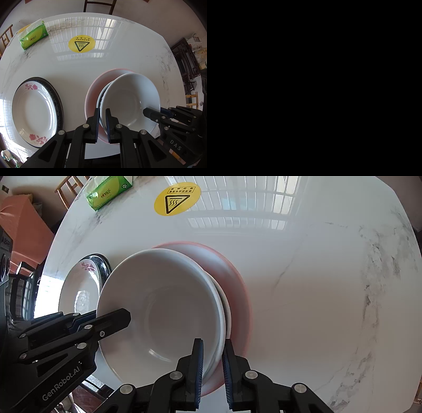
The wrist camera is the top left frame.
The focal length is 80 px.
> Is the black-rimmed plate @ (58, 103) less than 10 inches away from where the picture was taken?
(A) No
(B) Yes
(B) Yes
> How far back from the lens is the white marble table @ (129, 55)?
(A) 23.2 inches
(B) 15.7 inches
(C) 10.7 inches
(C) 10.7 inches
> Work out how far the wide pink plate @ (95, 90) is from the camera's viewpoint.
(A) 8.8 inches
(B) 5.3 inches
(B) 5.3 inches
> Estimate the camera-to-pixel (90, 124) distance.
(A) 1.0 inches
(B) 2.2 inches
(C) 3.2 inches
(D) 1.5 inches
(C) 3.2 inches
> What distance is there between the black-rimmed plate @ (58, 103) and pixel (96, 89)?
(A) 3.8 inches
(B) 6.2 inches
(A) 3.8 inches
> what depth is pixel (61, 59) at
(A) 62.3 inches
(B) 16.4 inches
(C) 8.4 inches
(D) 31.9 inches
(C) 8.4 inches
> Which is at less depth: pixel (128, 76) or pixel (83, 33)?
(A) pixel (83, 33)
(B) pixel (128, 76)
(B) pixel (128, 76)
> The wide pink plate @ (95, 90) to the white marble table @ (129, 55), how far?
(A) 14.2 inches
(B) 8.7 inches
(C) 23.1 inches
(B) 8.7 inches
